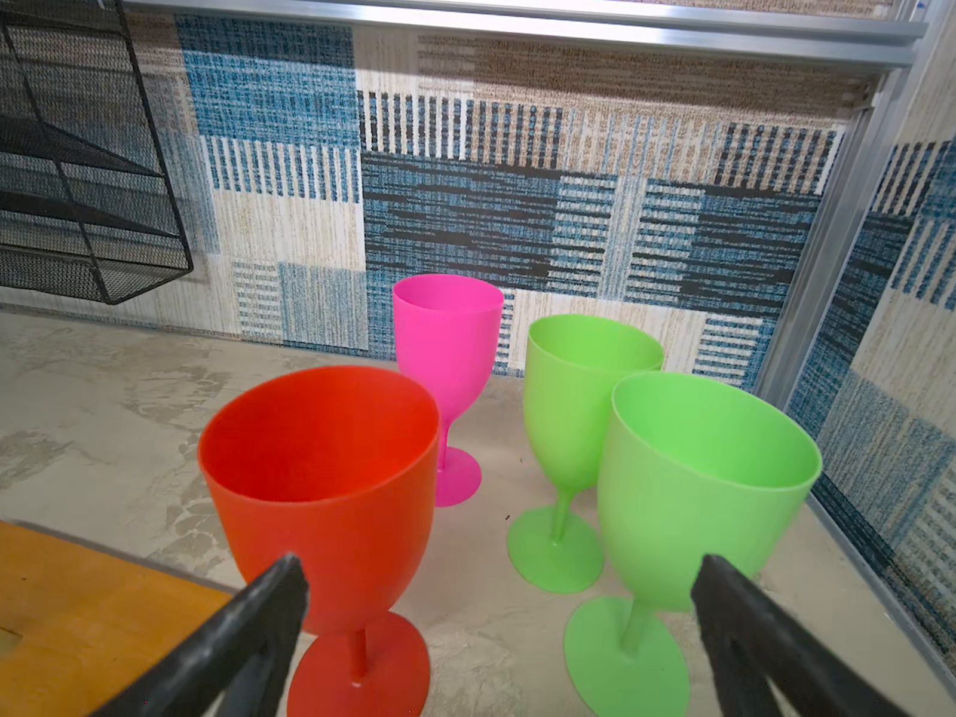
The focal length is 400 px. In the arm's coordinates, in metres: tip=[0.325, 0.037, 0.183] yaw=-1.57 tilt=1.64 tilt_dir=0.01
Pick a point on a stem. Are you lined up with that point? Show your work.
Stem: pixel (636, 623)
Going straight down, the gripper lands: below the picture
Gap right in the picture ≈ 0.091 m
Gap up in the picture ≈ 0.090 m
Picture right, in the arm's axes = (cos(yaw), sin(yaw)) = (cos(-1.57), sin(-1.57)) = (0.001, -1.000)
Picture up, in the arm's axes = (-sin(yaw), cos(yaw)) = (1.000, 0.001)
Move = gap right × picture right + gap up × picture up = 0.091 × (0.001, -1.000) + 0.090 × (1.000, 0.001) = (0.090, -0.091) m
Goal = tip + move = (0.325, 0.037) + (0.090, -0.091) = (0.415, -0.054) m
Length of the move = √(0.090² + (-0.091)²) = 0.128 m
Lined up (within 0.02 m)? 0.128 ≥ 0.02, so no
